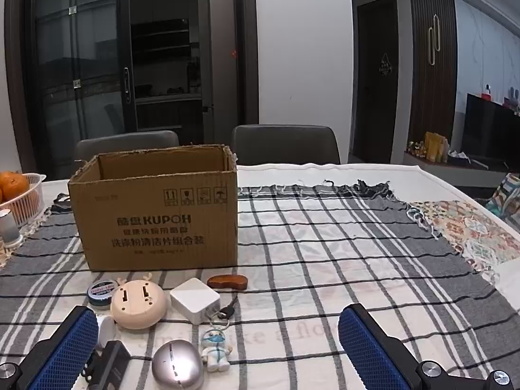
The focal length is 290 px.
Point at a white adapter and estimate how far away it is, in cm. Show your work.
Position in the image: (195, 300)
Edge pixels: (181, 314), (208, 286)
Size in pixels = √((208 − 181)² + (314 − 286)²) = 39 px
True size ≈ 4.9 cm
Depth = focal length × true size / size in pixels = 290 × 4.9 / 39 = 36.4 cm
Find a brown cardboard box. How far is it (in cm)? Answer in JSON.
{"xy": [153, 210], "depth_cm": 37.9}
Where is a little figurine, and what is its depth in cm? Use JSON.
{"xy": [213, 351], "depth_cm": 28.1}
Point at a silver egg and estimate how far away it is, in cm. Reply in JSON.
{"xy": [177, 362], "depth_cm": 25.8}
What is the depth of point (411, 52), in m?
2.025
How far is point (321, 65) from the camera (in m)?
1.452
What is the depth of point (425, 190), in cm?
69.2
